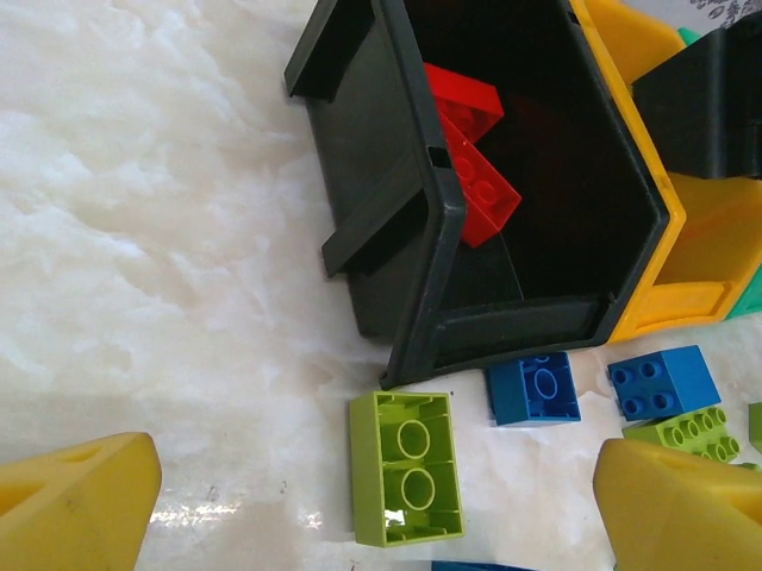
**Question:** If the camera were rotated 180 degrees about its viewing axis, would the blue brick at (662, 383) appear to the left of the gripper?
**Answer:** yes

**Question:** Looking at this photo directly, which side of the picture is the blue brick at (662, 383) on, left or right?
**Answer:** right

